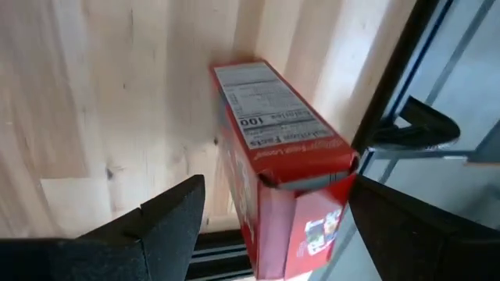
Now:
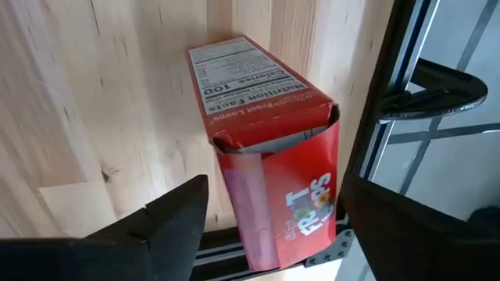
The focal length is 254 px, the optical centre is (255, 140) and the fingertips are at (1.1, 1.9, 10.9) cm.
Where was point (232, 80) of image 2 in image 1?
[264, 113]
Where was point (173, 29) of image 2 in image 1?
[203, 44]
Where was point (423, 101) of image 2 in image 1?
[407, 135]
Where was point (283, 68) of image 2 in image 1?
[307, 107]
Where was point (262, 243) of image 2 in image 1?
[275, 260]
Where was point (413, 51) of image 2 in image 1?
[406, 91]
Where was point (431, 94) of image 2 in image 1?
[415, 130]
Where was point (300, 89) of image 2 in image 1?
[327, 135]
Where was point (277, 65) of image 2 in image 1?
[302, 103]
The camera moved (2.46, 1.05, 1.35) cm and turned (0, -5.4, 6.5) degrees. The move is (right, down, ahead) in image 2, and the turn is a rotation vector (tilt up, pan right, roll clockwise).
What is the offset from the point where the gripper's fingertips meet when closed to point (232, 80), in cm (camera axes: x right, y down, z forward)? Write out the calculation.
In image 1: (264, 113)
Lens distortion: small
Without the rotation = (264, 113) rotated by (0, 5.4, -6.5) degrees = (285, 111)
Parallax in x = 285 - 232 = 53 px
Pixels from centre = 285 - 255 = 30 px
Depth = (focal length · move right - pixels from centre · move ahead) / parallax = (254 · 2.46 - 30 · 1.35) / 53 = (624.84 - 40.5) / 53 = 584.34 / 53 = 11.0 cm
Right of the camera = (x - centre x) · depth / focal length = (232 - 255) · 11.0 / 254 = -1.0 cm
Down from the camera = (y - centre y) · depth / focal length = (80 - 140) · 11.0 / 254 = -2.6 cm
Offset = (right, down, depth) - fingertips = (-1.0, -2.6, 11.0) - (1.1, 1.9, 10.9) = (-2.1, -4.5, 0.1) cm
Between the fingers? no
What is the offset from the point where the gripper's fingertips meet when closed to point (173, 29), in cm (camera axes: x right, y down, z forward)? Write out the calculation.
In image 1: (203, 44)
Lens distortion: small
Without the rotation = (203, 44) rotated by (0, 5.4, -6.5) degrees = (217, 51)
Parallax in x = 217 - 173 = 44 px
Pixels from centre = 217 - 255 = -38 px
Depth = (focal length · move right - pixels from centre · move ahead) / parallax = (254 · 2.46 - (-38) · 1.35) / 44 = (624.84 - (-51.3)) / 44 = 676.14 / 44 = 15.4 cm
Right of the camera = (x - centre x) · depth / focal length = (173 - 255) · 15.4 / 254 = -5.0 cm
Down from the camera = (y - centre y) · depth / focal length = (29 - 140) · 15.4 / 254 = -6.7 cm
Offset = (right, down, depth) - fingertips = (-5.0, -6.7, 15.4) - (1.1, 1.9, 10.9) = (-6.1, -8.6, 4.5) cm
Between the fingers? no
